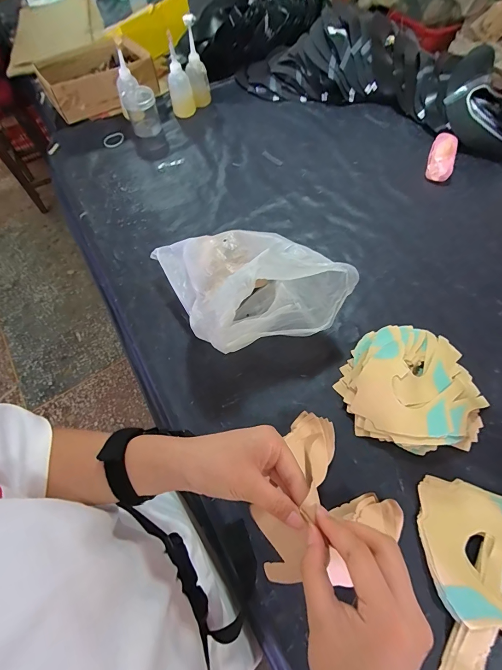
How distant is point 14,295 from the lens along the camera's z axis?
158.6 centimetres

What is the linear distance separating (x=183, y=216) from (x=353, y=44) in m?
0.663

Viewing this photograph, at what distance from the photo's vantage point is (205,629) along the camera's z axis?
0.335 metres

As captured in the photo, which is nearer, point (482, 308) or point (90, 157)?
point (482, 308)

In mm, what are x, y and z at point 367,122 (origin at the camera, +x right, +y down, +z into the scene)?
(327, -598, 891)

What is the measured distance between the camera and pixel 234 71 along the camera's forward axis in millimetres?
981

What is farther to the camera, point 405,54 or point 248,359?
point 405,54

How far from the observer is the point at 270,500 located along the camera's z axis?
0.248 metres

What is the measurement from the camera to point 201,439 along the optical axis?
0.273 m

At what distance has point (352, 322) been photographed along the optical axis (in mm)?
603

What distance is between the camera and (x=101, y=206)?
75.5 centimetres

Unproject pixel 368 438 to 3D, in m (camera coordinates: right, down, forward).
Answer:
(0.188, 0.165, 0.505)

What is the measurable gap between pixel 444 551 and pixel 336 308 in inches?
14.49

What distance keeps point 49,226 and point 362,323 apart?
6.287 feet

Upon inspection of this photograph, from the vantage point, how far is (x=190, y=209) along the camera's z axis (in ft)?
2.447

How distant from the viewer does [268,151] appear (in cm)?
84.0

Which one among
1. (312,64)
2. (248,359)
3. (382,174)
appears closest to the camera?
(248,359)

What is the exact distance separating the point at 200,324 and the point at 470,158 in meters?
0.833

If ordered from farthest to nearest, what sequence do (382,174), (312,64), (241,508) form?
(312,64) → (382,174) → (241,508)

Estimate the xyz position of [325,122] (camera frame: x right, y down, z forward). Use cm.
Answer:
(21.4, -60.7, 90.4)

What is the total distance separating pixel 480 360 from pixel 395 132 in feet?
2.191

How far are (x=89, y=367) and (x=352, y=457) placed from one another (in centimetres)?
125.1

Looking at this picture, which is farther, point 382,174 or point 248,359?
point 382,174
